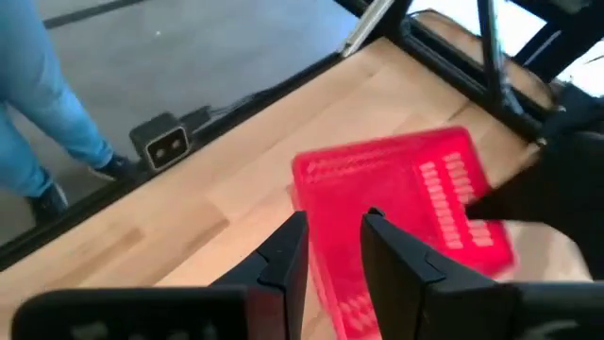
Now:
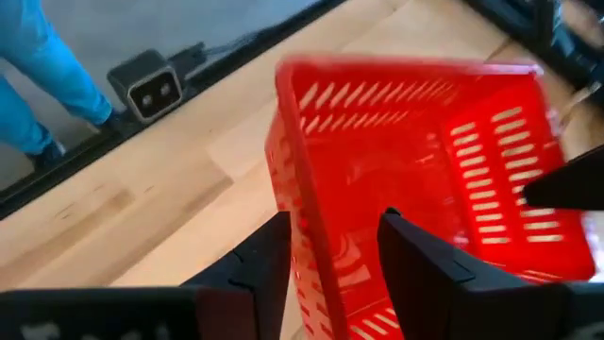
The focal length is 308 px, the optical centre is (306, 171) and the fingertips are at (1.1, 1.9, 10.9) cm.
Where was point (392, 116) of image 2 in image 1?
[368, 165]
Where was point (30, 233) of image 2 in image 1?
[48, 269]
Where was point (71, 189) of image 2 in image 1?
[87, 229]
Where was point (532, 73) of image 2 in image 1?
[465, 132]
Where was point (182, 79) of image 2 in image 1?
[190, 135]
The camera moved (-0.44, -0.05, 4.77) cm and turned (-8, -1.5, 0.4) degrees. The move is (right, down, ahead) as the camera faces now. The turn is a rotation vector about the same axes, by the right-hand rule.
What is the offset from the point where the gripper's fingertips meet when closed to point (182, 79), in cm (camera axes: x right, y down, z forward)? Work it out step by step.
In image 1: (190, 135)
Lens distortion: small
Without the rotation = (190, 135) rotated by (8, 1.5, -0.4) degrees = (196, 92)
Disparity in x = 196 − 182 = 14 px
Pixels from centre = 196 − 306 = -110 px
Depth = (focal length × move right − pixels from centre × move ahead) ÷ disparity = (308 × (-0.44) − (-110) × 4.77) ÷ 14 = (-135.52 − (-524.7)) ÷ 14 = 389.18 ÷ 14 = 27.8 cm
Right of the camera = (x − centre x) × depth ÷ focal length = (182 − 306) × 27.8 ÷ 308 = -11.2 cm
Down from the camera = (y − centre y) × depth ÷ focal length = (79 − 171) × 27.8 ÷ 308 = -8.3 cm
Offset = (right, down, depth) − fingertips = (-11.2, -8.3, 27.8) − (1.1, 1.9, 10.9) = (-12.3, -10.2, 16.9) cm
Between the fingers? no
